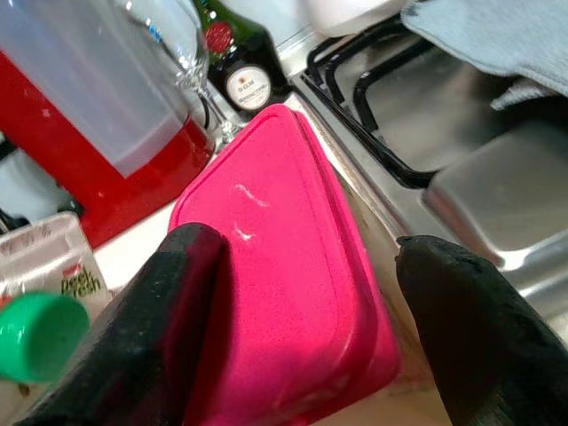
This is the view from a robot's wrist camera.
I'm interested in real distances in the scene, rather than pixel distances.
Prompt: What is the distance between pixel (x=336, y=120) and pixel (x=459, y=231), measured point to point? Reply in plain English.
Response: Around 19.6 cm.

Prompt: Point to the pink container, then give the depth in cm.
Response: (x=284, y=293), 8.7 cm

Prompt: What's the straight distance from pixel (x=562, y=264) over to pixel (x=392, y=177)? Reply in plain English.
Response: About 9.9 cm, straight-line.

